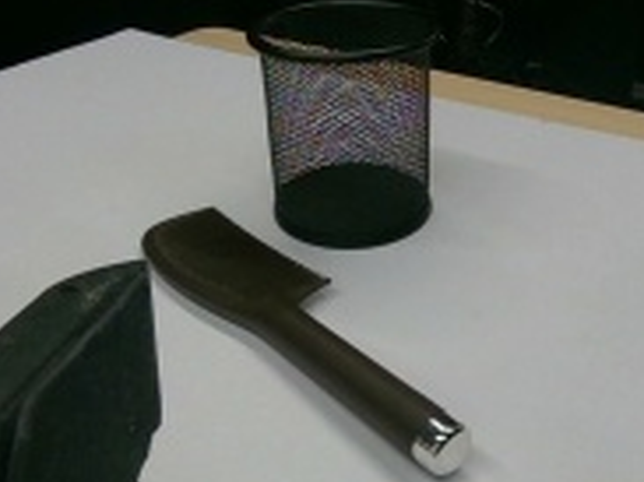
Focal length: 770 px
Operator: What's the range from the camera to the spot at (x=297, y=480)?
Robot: 25.5 cm
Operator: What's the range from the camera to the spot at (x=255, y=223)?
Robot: 40.1 cm
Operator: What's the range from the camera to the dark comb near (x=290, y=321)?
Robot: 30.7 cm
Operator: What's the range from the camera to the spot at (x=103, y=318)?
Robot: 8.2 cm
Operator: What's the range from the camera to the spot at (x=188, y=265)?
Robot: 35.8 cm
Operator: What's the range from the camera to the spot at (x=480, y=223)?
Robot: 38.6 cm
